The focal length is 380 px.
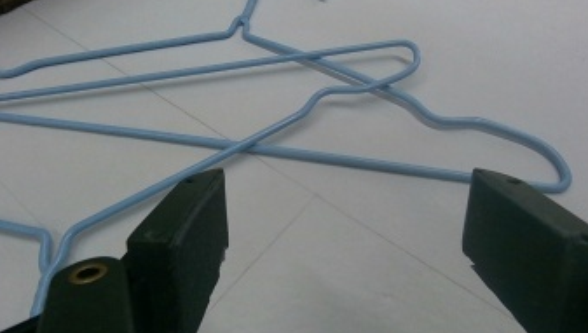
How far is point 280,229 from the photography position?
6.81 inches

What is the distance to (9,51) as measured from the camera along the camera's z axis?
0.881ft

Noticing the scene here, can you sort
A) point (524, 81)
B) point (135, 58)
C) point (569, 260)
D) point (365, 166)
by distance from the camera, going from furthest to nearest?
point (135, 58) > point (524, 81) > point (365, 166) > point (569, 260)

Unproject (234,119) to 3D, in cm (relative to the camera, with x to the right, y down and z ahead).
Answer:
(-3.4, -2.7, 21.8)

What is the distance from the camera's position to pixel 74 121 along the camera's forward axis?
224mm

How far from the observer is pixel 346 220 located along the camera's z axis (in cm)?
17.4

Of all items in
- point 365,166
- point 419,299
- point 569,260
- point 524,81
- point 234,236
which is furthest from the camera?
point 524,81

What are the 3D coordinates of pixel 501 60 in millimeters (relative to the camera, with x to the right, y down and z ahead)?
(134, -69, 239)

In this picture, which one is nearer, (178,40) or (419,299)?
(419,299)

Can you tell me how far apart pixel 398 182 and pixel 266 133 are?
7.4cm

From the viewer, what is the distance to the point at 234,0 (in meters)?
0.297

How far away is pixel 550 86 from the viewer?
222 millimetres

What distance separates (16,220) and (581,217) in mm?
265

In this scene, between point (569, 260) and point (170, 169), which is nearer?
point (569, 260)

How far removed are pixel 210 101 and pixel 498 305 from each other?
18.1cm

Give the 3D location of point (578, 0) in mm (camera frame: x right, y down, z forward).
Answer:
(214, -125, 277)

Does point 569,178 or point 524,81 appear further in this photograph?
point 524,81

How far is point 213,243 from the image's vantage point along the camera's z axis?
0.087 m

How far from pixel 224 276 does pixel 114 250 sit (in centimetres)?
5.2

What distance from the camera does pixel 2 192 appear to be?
0.194m

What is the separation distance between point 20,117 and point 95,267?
203mm

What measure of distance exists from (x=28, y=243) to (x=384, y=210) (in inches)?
6.45

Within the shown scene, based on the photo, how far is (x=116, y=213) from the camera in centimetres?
18.2
